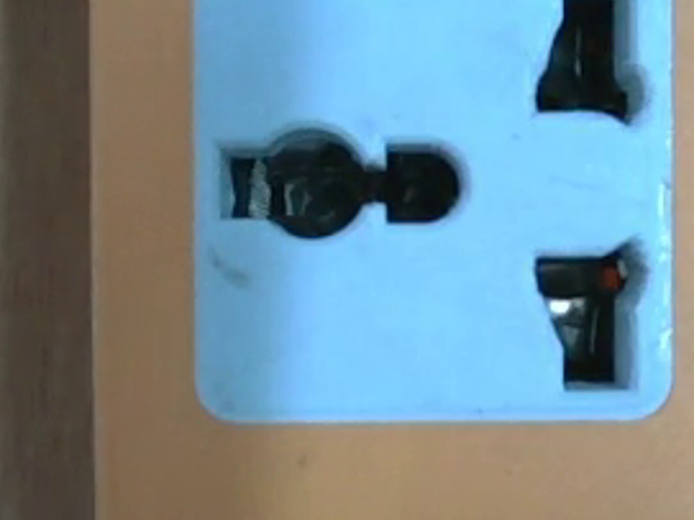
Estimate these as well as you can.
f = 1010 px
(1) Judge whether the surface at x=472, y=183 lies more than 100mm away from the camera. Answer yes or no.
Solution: no
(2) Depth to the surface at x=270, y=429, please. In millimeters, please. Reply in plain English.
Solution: The surface at x=270, y=429 appears at a camera distance of 72mm.
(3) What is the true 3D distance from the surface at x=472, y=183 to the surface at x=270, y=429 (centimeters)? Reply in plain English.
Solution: Going straight from the surface at x=472, y=183 to the surface at x=270, y=429 covers 2.3cm.
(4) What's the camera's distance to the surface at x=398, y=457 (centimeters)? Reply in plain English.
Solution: In this image, the depth of the surface at x=398, y=457 is roughly 7.1cm.
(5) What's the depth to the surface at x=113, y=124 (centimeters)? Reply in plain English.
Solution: The surface at x=113, y=124 sits 7.3cm from the camera.
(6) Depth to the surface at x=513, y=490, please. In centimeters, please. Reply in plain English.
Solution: In camera coordinates, the surface at x=513, y=490 has a depth of 7.1cm.
